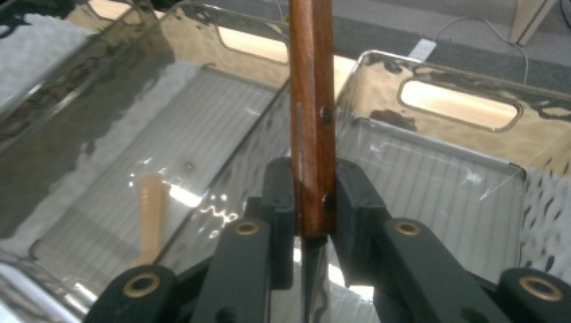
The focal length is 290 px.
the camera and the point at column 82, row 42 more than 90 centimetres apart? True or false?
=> False.
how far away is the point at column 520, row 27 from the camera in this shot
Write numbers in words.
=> One hundred twenty-nine centimetres.
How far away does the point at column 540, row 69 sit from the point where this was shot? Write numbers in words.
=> One hundred twenty-two centimetres.
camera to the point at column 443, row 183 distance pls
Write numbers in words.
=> Twenty-four centimetres.
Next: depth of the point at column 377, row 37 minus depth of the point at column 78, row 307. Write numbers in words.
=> One hundred twenty centimetres.
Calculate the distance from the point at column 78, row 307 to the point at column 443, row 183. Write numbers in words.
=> Thirty centimetres.
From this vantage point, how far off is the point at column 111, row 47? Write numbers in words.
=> Twenty-eight centimetres.
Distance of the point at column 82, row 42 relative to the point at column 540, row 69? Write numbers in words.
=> One hundred sixty centimetres.
